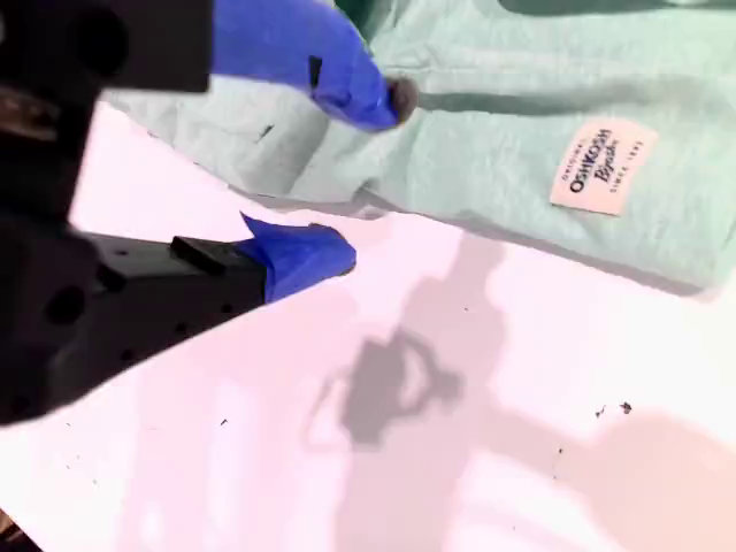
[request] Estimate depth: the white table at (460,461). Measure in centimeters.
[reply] 16.0 cm
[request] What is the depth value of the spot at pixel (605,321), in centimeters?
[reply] 13.4 cm
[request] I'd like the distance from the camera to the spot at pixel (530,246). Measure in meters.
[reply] 0.144 m
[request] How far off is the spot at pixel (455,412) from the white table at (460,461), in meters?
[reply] 0.017 m
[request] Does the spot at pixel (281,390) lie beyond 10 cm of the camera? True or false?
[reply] True
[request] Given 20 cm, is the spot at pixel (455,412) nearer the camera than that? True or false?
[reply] True
